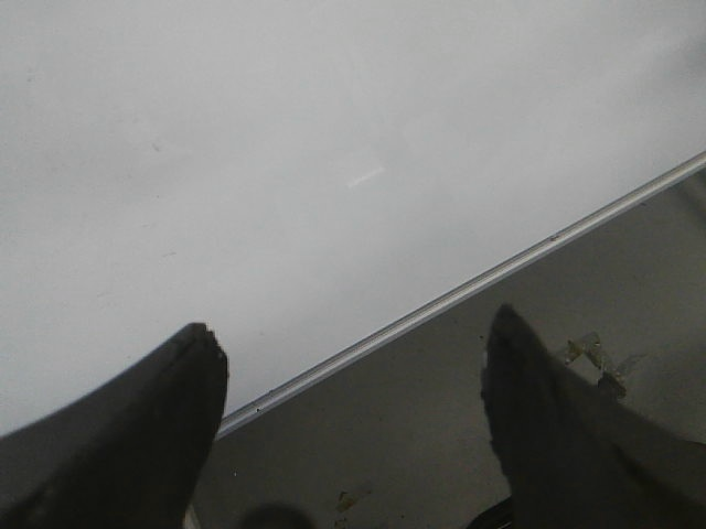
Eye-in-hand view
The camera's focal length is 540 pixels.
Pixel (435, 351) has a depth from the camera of 115.0 centimetres.
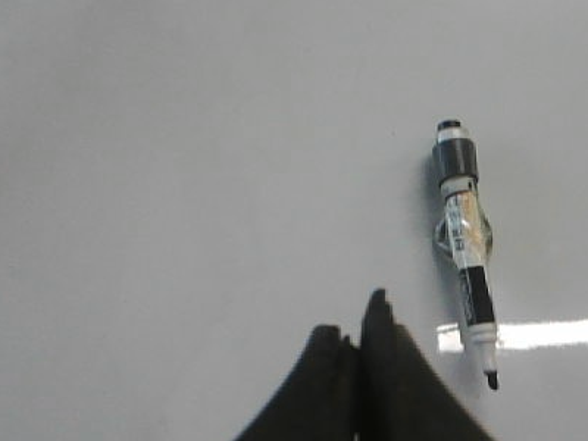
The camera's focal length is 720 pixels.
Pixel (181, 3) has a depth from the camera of 42.2 centimetres.
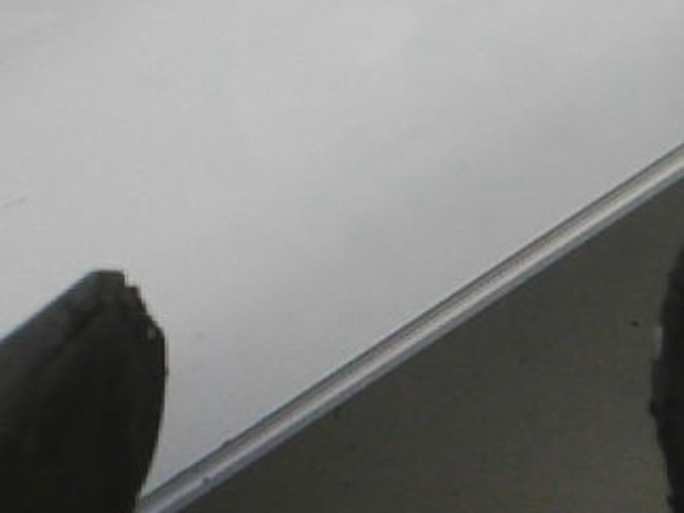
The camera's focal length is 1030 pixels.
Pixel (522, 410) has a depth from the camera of 116.5 centimetres.
